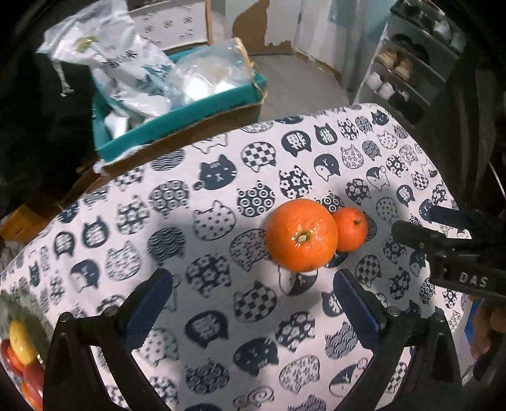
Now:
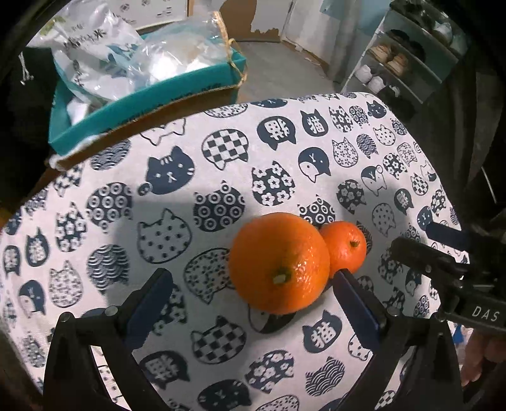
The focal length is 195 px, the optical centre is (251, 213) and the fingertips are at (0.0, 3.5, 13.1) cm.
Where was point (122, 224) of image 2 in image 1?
[180, 212]
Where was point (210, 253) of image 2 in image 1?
[250, 232]
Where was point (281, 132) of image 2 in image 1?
[300, 143]
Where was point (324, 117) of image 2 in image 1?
[333, 129]
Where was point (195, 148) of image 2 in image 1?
[236, 156]
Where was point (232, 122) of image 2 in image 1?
[262, 136]
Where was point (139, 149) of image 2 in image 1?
[192, 156]
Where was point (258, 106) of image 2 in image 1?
[281, 123]
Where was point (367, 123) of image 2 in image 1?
[372, 131]
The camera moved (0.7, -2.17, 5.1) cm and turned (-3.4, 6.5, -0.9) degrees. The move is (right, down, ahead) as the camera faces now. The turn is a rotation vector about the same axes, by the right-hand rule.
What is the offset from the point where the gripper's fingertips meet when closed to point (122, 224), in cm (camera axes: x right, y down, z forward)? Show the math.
Same point in image 1: (180, 212)
Lens distortion: too large to triangulate
Estimated depth ≈ 12.3 cm
Right of the camera ≈ -9.7 cm
Down from the camera ≈ 0.9 cm
From the fingertips = (right, down, depth) − fingertips = (-9.7, 0.9, 12.3) − (0.0, 3.5, 13.1) = (-9.7, -2.6, -0.8) cm
Between the fingers? no
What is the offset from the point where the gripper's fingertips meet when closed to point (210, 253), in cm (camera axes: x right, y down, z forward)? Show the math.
Same point in image 1: (250, 232)
Lens distortion: small
With the camera's turn undone = (250, 232) rotated by (3.4, -6.5, 0.9) degrees = (228, 220)
Parallax in y = 220 − 253 = -33 px
Pixels from centre = 220 − 213 = 7 px
Depth = (focal length × move down − pixels from centre × move ahead) ÷ parallax = (195 × (-2.17) − 7 × 5.1) ÷ (-33) = (-423.15 − 35.7) ÷ (-33) = -458.85 ÷ (-33) = 13.9 cm
Right of the camera = (x − centre x) × depth ÷ focal length = (210 − 251) × 13.9 ÷ 195 = -2.9 cm
Down from the camera = (y − centre y) × depth ÷ focal length = (253 − 213) × 13.9 ÷ 195 = 2.9 cm
From the fingertips = (right, down, depth) − fingertips = (-2.9, 2.9, 13.9) − (0.0, 3.5, 13.1) = (-2.9, -0.6, 0.8) cm
Between the fingers? maybe
